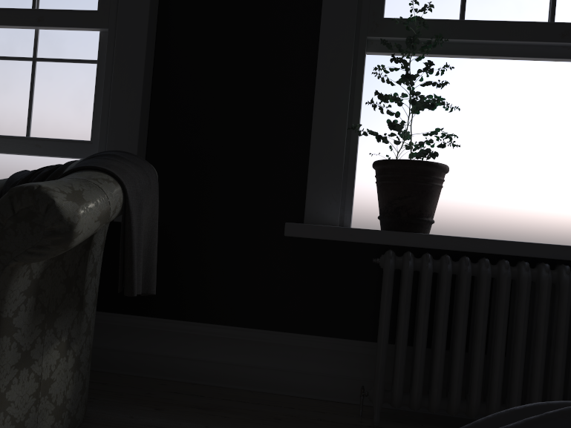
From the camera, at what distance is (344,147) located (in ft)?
11.1

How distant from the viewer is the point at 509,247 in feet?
10.2

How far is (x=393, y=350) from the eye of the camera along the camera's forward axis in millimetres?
3435

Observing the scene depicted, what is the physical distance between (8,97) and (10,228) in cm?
208

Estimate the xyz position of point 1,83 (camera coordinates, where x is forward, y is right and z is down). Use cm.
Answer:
(378, -165, -76)

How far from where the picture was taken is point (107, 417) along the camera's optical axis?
9.11ft

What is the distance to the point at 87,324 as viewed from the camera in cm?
259

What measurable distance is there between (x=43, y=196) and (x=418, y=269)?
1.86 meters

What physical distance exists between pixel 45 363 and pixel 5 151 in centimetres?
189

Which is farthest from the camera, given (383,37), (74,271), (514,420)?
(383,37)

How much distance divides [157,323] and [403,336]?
1.37 meters

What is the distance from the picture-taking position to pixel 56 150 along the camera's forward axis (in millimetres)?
3687

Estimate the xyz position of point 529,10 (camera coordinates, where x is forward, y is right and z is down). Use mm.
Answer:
(3350, 1210, -1012)

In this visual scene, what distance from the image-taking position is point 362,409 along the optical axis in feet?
10.9

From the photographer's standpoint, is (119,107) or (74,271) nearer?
(74,271)

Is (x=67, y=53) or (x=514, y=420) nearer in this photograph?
(x=514, y=420)

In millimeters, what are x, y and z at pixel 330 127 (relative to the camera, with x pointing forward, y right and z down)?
(3403, 227, -445)

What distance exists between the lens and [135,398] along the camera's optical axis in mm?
3124

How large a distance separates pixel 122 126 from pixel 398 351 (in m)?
1.86

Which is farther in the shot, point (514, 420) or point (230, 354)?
point (230, 354)

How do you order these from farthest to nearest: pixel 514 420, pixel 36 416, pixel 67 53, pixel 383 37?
pixel 67 53 > pixel 383 37 > pixel 36 416 > pixel 514 420

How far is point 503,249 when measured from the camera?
3111 mm

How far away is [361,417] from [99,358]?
58.4 inches
